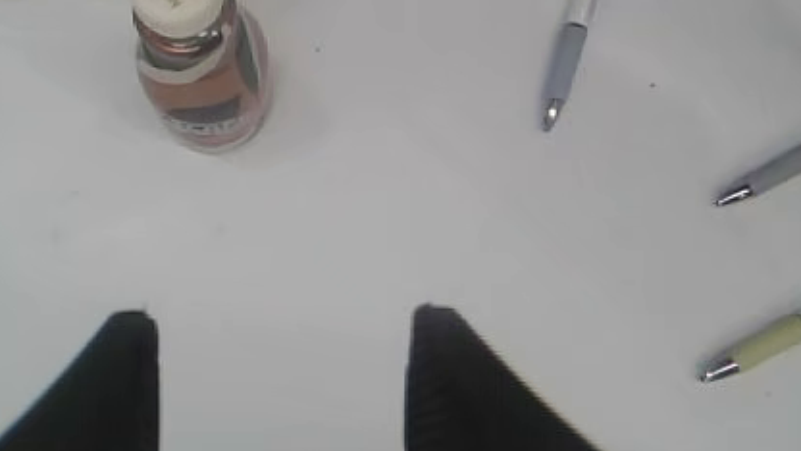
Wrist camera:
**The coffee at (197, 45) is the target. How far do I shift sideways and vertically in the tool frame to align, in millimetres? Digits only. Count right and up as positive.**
-28, -22

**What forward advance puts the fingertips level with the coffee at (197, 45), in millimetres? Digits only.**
228

